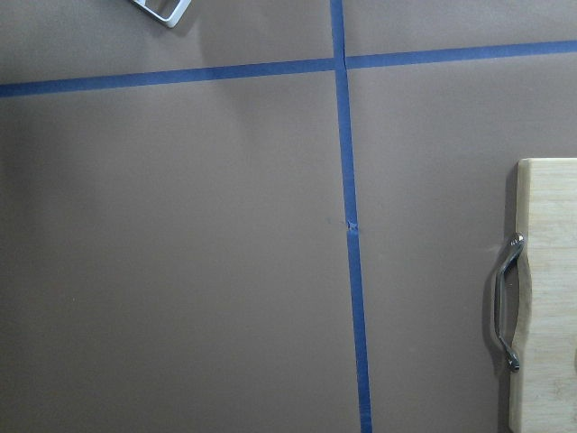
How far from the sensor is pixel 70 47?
333 millimetres

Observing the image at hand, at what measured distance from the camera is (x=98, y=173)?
0.341 meters

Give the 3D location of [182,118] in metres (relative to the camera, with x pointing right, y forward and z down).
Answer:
(-0.086, 0.340, -0.081)

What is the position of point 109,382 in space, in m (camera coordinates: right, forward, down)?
(-0.152, 0.356, 0.139)

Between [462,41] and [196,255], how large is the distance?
280 millimetres

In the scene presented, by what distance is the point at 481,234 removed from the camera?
35.5cm

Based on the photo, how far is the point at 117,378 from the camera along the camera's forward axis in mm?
356

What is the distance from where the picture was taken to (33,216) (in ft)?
1.124

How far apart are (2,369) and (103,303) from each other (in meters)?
0.104

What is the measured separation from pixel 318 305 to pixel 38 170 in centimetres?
25.6

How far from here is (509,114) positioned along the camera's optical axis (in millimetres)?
347

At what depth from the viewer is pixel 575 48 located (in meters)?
0.345

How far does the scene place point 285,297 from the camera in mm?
355

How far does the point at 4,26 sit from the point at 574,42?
0.462 metres

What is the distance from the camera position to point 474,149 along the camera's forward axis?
349 mm

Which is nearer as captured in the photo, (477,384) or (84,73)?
(84,73)

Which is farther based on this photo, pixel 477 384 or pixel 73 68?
pixel 477 384

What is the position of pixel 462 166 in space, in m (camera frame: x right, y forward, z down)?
(0.144, 0.350, -0.044)

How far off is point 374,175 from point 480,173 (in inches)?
3.49

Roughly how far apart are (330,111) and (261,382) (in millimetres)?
236
